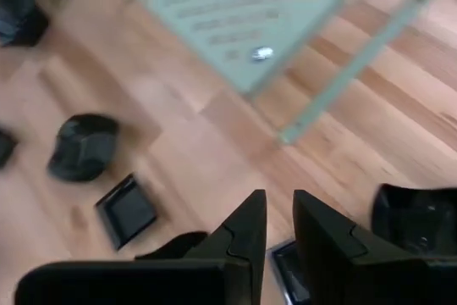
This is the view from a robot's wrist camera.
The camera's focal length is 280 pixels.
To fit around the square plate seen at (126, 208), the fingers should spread six centimetres.
